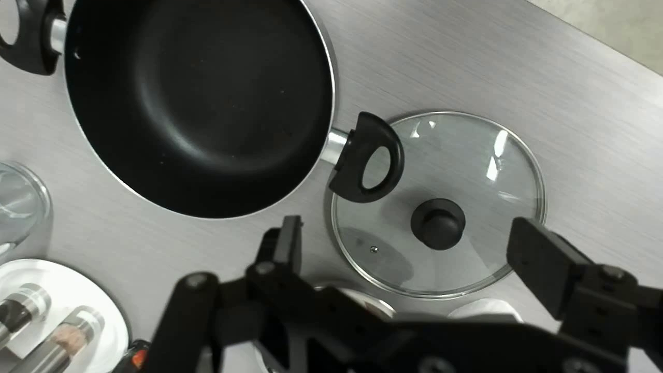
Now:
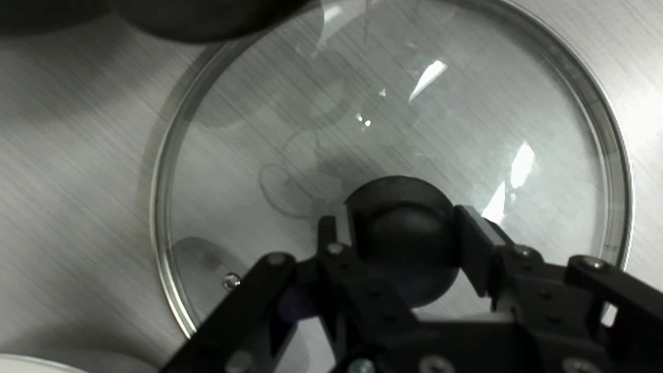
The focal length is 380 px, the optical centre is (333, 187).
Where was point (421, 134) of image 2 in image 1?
[445, 169]
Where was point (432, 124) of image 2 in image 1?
[449, 164]
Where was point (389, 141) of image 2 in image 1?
[431, 175]
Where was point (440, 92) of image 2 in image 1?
[449, 150]
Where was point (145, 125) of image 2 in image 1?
[325, 194]
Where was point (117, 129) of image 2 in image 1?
[315, 198]
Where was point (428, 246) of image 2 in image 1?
[455, 224]
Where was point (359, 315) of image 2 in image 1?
on the gripper
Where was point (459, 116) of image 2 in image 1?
[461, 158]
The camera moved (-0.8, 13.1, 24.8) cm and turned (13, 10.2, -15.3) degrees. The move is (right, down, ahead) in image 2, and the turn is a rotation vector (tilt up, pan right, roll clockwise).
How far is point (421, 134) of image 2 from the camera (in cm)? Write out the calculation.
Same point in image 1: (445, 169)
Lens distortion: small
With the camera's turn undone = (445, 169) rotated by (-13, -10.2, 15.3) degrees = (366, 275)
Shift in y = 275 - 134 = 141 px
Pixels from centre = 275 - 187 = 88 px
Depth = (focal length × move down - pixels from centre × move ahead) / shift = (380 × 13.1 - 88 × 24.8) / 141 = (4978 - 2182.4) / 141 = 2795.6 / 141 = 19.8 cm
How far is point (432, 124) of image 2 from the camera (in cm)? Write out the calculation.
Same point in image 1: (449, 164)
Lens distortion: small
With the camera's turn undone = (449, 164) rotated by (-13, -10.2, 15.3) degrees = (371, 272)
Shift in y = 272 - 124 = 148 px
Pixels from centre = 272 - 187 = 85 px
Depth = (focal length × move down - pixels from centre × move ahead) / shift = (380 × 13.1 - 85 × 24.8) / 148 = (4978 - 2108) / 148 = 2870 / 148 = 19.4 cm
